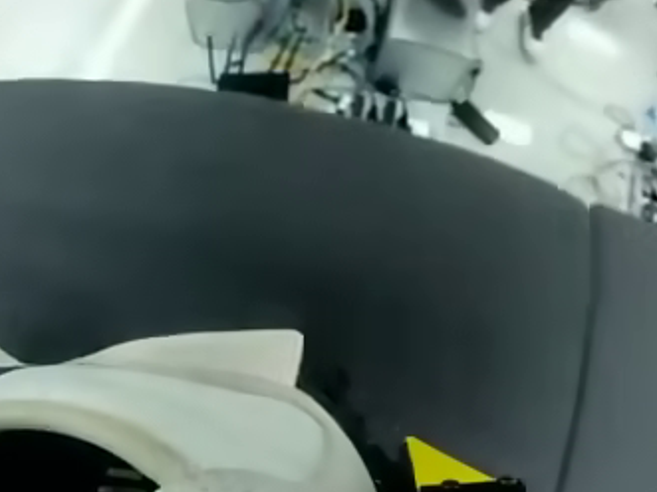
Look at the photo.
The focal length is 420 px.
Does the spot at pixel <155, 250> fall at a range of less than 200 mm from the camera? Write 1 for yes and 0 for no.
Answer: 0
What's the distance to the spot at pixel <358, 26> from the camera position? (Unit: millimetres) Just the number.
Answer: 1034
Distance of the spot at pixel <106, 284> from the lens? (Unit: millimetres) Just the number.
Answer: 314
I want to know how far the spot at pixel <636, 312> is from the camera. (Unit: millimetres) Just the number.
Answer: 353
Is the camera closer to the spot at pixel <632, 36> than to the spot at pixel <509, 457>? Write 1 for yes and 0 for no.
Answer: 0
